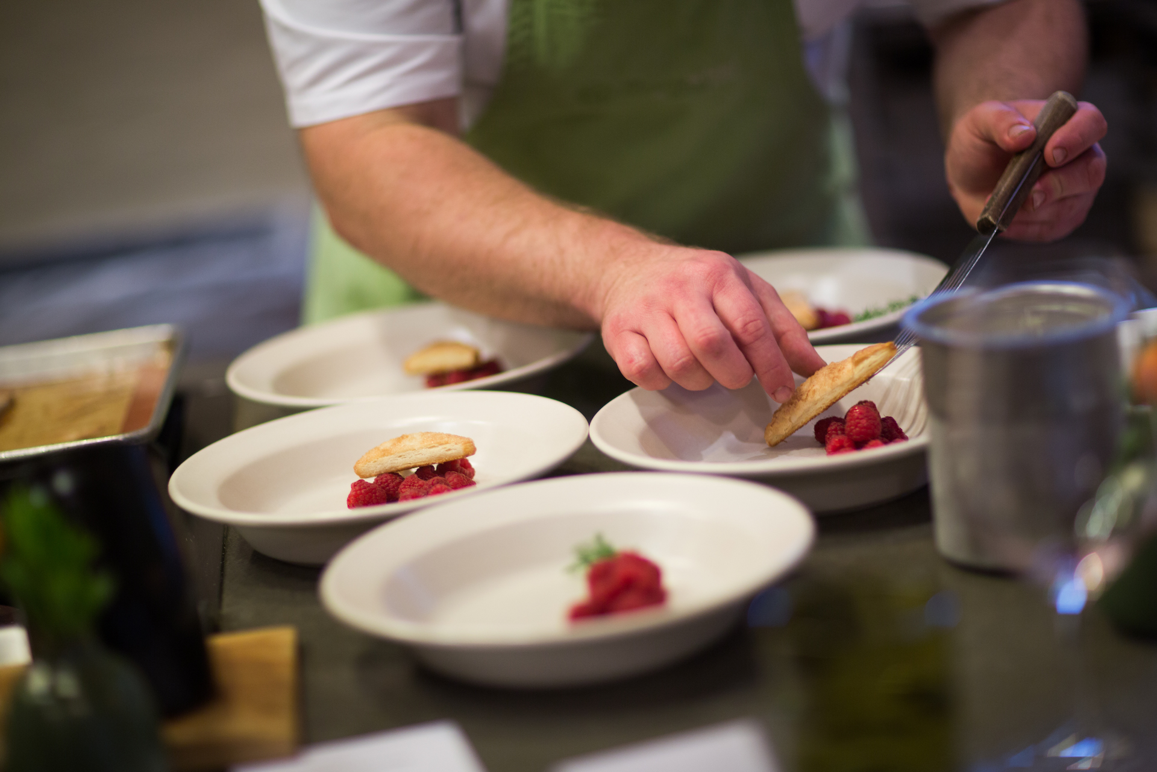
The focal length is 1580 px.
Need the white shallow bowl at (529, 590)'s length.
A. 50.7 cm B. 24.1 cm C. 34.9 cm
B.
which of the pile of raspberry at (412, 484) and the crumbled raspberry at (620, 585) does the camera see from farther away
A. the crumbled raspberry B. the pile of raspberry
B.
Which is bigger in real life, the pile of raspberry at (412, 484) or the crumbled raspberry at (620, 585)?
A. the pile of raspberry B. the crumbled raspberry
A.
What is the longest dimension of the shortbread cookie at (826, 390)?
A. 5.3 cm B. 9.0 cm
B.
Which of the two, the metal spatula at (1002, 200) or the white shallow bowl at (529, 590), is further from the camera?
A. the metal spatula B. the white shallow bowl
A.
